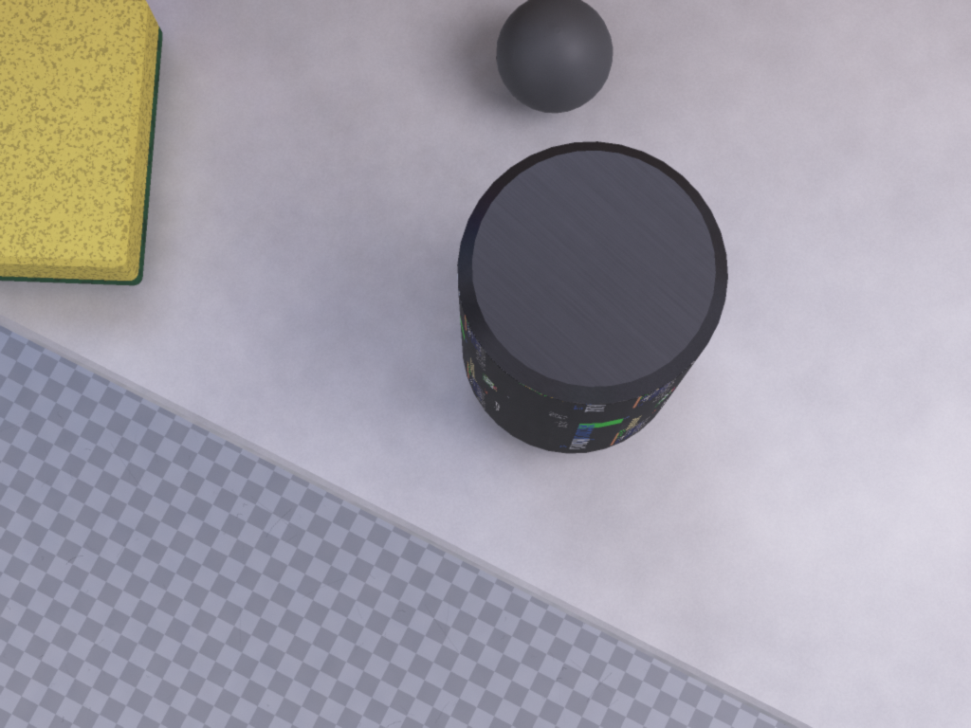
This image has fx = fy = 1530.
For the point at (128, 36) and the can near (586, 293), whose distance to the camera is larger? point at (128, 36)
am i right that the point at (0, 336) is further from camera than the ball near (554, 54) Yes
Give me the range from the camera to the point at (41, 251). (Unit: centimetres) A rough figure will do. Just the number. 50
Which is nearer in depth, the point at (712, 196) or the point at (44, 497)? point at (712, 196)
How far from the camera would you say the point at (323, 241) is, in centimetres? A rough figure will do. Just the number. 53
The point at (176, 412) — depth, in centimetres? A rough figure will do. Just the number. 53
